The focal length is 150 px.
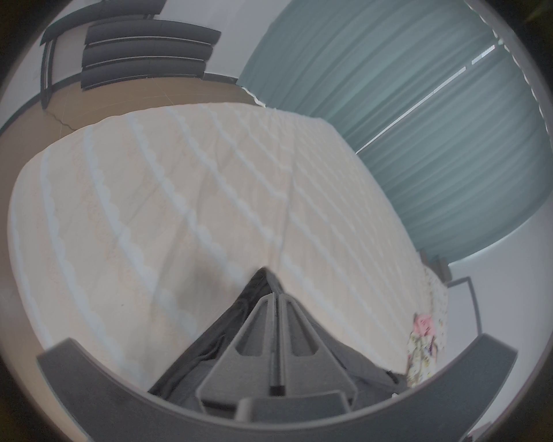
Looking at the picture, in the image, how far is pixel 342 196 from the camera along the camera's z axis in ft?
1.449

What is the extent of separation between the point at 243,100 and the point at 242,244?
1.898 meters

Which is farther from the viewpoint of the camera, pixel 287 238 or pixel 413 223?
pixel 413 223

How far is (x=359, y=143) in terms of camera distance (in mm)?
1179

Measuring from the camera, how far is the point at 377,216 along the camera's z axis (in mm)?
584

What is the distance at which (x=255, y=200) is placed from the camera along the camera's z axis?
24.3cm

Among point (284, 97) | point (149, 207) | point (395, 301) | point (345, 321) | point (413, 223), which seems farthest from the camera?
point (284, 97)

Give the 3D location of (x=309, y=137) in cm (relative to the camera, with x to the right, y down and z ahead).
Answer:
(13.2, -33.1, 53.6)

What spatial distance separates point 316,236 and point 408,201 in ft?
4.999

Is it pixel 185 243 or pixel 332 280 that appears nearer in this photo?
pixel 185 243

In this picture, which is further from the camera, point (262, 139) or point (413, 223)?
point (413, 223)

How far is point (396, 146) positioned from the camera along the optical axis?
1.004 meters

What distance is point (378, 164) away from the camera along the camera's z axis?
1.173 meters

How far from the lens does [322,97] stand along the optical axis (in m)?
1.156

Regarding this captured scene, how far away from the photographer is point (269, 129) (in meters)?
0.386

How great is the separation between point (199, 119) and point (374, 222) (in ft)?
2.119

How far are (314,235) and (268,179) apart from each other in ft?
0.453

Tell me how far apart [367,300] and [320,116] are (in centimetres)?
158.4

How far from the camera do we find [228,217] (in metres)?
0.201

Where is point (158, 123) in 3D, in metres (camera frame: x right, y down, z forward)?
(-0.199, -0.166, 0.184)

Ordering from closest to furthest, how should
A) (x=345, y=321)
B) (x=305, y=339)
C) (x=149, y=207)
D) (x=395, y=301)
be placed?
(x=305, y=339) < (x=149, y=207) < (x=345, y=321) < (x=395, y=301)

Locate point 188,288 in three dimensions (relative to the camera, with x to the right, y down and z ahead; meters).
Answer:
(-0.091, 0.071, 0.135)

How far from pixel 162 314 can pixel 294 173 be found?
0.347 meters
